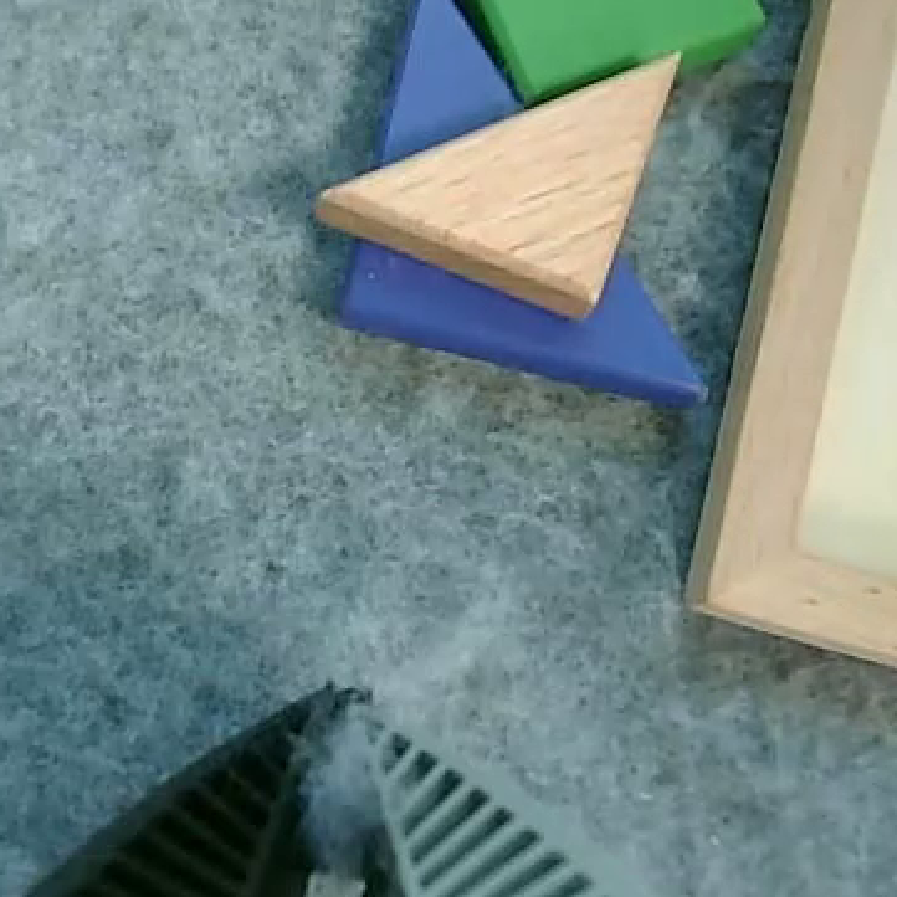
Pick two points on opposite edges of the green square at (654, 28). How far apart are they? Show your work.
Physical span: about 3.8 cm
Endpoints: (478, 28), (761, 28)
Span in the image = 761 - 478 = 283 px
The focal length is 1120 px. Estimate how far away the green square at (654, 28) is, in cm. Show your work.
Depth = focal length * physical span / span in the image = 1120 * 3.8 / 283 = 15.0 cm
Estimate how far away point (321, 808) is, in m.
0.12
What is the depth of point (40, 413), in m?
0.14
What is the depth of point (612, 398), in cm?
14.8
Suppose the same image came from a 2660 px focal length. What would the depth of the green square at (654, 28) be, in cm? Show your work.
Depth = focal length * physical span / span in the image = 2660 * 3.8 / 283 = 35.7 cm
